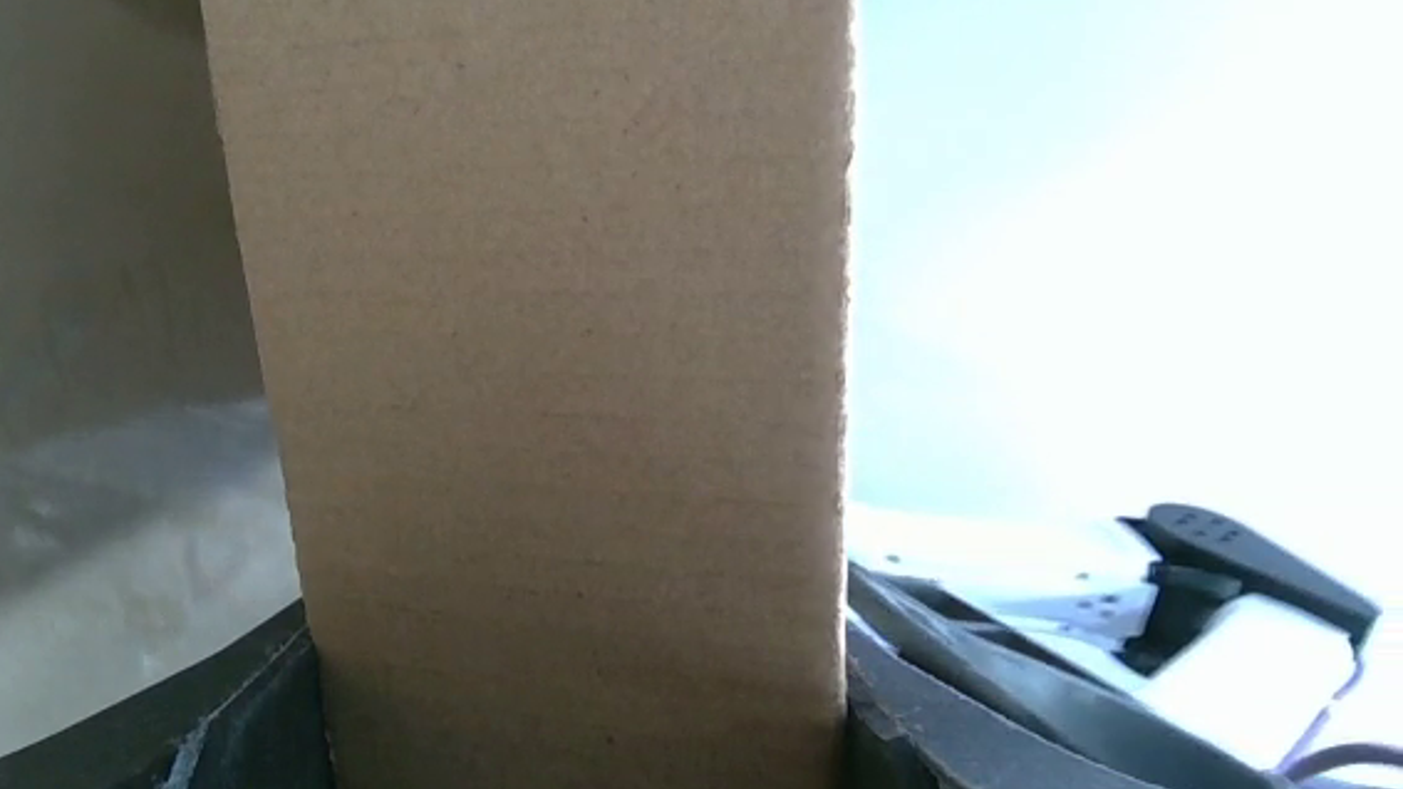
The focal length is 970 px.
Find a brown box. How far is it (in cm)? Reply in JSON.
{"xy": [536, 63], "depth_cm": 8.8}
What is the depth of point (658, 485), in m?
0.10
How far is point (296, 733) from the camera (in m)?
0.10
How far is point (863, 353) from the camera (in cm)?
81.5
